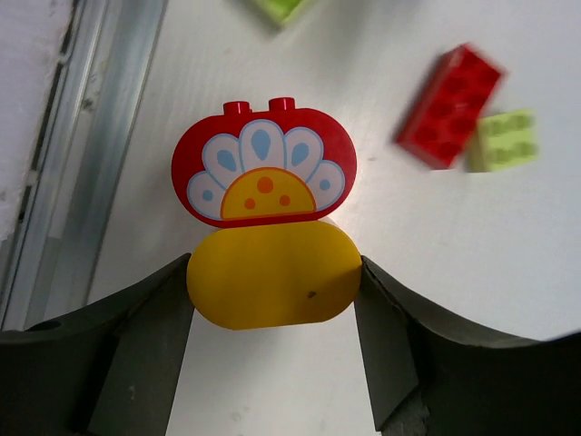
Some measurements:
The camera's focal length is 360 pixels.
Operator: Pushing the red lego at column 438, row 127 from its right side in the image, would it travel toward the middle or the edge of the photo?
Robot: the middle
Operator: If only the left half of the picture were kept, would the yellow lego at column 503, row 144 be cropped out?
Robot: yes
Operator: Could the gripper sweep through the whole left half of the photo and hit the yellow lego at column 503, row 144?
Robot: no
